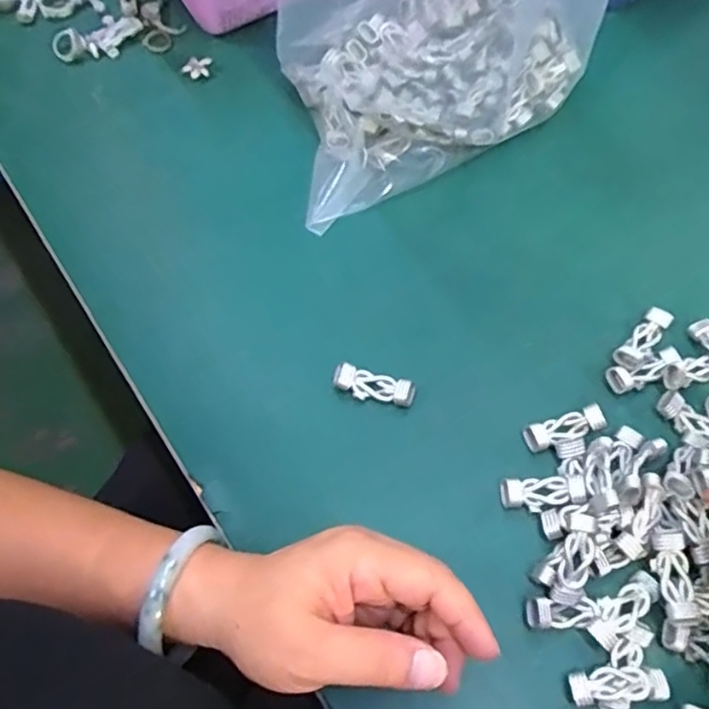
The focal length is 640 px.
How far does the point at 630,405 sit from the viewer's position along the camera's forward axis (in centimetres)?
35.4

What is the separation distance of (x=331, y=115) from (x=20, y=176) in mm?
210

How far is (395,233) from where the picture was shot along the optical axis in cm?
41.3

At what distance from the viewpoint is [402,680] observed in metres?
0.249

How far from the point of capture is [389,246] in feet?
1.347

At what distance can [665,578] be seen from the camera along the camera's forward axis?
1.005 feet

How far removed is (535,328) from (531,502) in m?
0.108

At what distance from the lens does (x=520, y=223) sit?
0.412 metres

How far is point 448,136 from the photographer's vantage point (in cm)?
42.0

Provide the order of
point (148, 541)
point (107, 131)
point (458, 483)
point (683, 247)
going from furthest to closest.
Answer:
1. point (107, 131)
2. point (683, 247)
3. point (458, 483)
4. point (148, 541)

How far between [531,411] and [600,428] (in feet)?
0.123

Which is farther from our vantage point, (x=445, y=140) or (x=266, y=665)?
(x=445, y=140)

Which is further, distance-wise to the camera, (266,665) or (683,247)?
(683,247)

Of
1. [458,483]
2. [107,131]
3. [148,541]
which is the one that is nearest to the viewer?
[148,541]

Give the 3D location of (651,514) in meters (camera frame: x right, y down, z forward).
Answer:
(0.151, 0.081, 0.316)

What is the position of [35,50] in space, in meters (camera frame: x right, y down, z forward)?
(-0.224, -0.213, 0.470)

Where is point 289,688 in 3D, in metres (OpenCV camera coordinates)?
(-0.026, 0.136, 0.255)

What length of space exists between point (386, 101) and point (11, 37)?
0.924ft

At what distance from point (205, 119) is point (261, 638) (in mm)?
344

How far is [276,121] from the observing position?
44.3cm

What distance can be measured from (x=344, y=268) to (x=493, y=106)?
0.142 m

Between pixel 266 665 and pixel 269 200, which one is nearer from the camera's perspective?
pixel 266 665

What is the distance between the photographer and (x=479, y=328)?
15.22 inches
